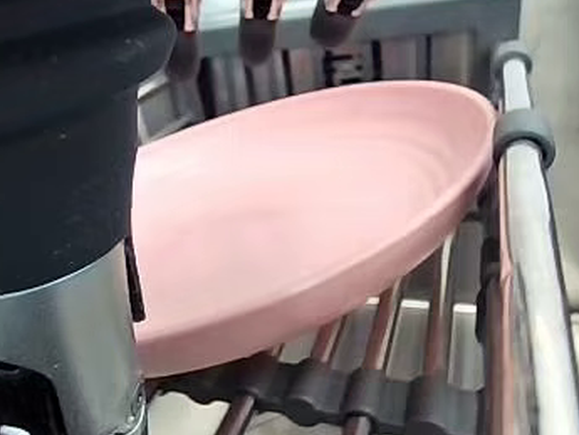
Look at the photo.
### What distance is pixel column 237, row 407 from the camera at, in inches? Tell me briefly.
The distance from the camera to pixel column 237, row 407 is 6.0 in.

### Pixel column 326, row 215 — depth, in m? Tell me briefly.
In this image, the depth of pixel column 326, row 215 is roughly 0.231 m.

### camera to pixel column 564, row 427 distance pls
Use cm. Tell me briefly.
The camera is separated from pixel column 564, row 427 by 7.9 cm.

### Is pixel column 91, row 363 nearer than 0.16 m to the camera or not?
yes

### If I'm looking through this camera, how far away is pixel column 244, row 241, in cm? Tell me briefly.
Pixel column 244, row 241 lies at roughly 23.0 cm from the camera.

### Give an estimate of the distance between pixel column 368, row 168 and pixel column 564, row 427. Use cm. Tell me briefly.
The distance from pixel column 368, row 168 to pixel column 564, row 427 is 16.3 cm.

